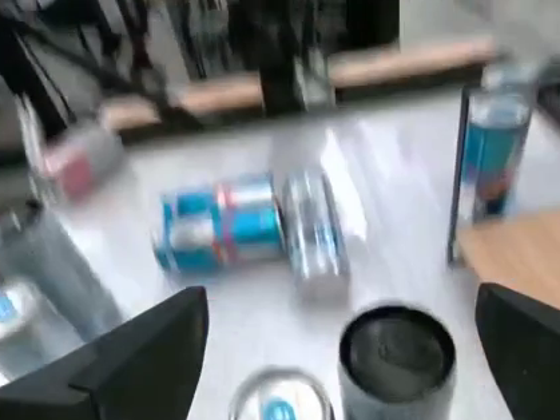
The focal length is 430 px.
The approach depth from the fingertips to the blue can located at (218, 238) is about 32.4 cm.
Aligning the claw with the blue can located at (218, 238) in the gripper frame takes 9.6 cm to the left and 10.0 cm down.
